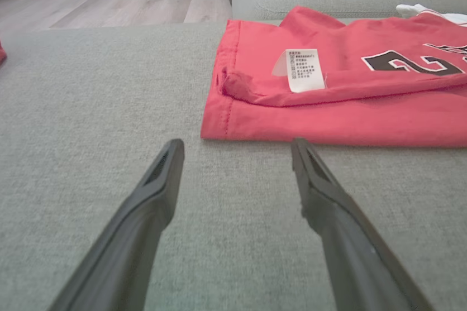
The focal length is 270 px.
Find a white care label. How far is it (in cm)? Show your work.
Location: (304, 71)
Endpoints: (286, 71), (320, 66)
Span in the image = √((320 - 286)² + (71 - 66)²) = 34 px
Actual span ≈ 2.5 cm
Distance from the camera = focal length × actual span / span in the image = 270 × 2.5 / 34 = 19.9 cm
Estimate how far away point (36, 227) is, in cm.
14.0
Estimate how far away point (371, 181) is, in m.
0.157
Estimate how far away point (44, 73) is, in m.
0.261
